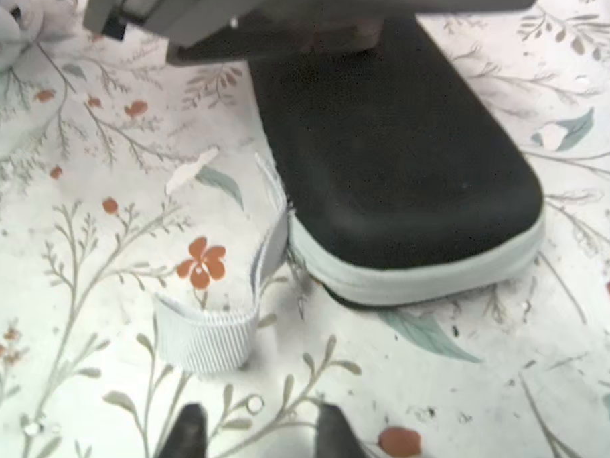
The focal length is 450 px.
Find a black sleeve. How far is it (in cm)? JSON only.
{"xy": [396, 172], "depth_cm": 13.8}
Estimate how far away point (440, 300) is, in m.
0.148
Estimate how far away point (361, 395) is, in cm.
13.2
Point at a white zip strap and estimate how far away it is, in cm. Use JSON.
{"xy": [213, 334], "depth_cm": 13.1}
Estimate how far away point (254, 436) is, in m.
0.127
